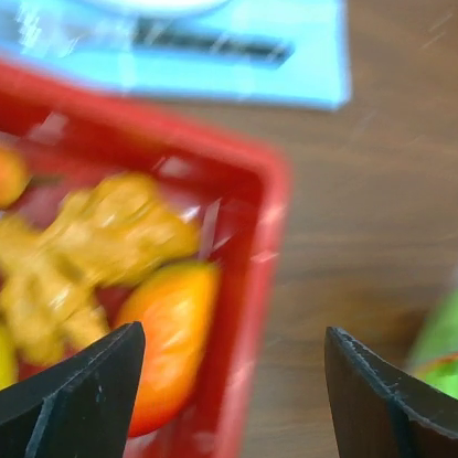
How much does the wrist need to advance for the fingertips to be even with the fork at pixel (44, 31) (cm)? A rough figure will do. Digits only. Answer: 20
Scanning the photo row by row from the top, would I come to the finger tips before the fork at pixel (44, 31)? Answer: no
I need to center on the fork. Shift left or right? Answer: left
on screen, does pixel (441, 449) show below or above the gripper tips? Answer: below
